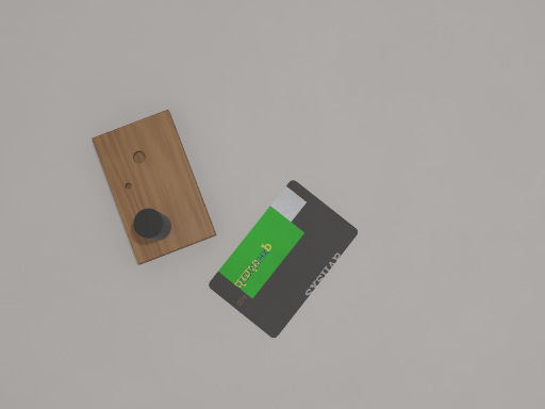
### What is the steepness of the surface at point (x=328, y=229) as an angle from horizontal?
approx. 0°

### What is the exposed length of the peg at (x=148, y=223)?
approx. 0.035 meters

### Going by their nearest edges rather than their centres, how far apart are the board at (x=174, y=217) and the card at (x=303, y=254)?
approx. 0.015 meters

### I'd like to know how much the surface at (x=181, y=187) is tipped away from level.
approx. 0°

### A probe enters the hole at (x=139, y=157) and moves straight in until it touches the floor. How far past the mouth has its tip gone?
approx. 0.005 meters

